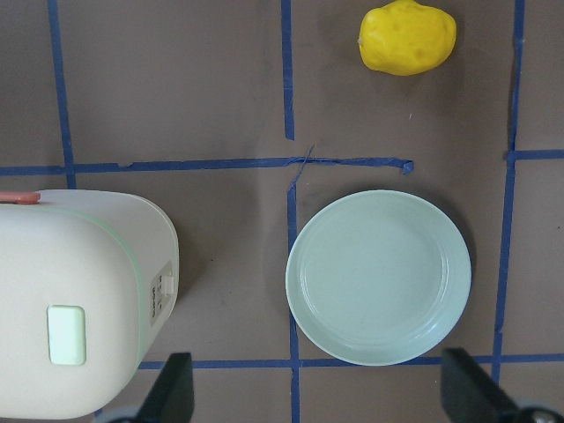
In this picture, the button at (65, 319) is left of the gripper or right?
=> Left
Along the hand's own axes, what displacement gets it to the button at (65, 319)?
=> Left: 16.5 cm; down: 2.8 cm; forward: 12.3 cm
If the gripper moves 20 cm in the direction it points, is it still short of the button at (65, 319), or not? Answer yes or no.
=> No
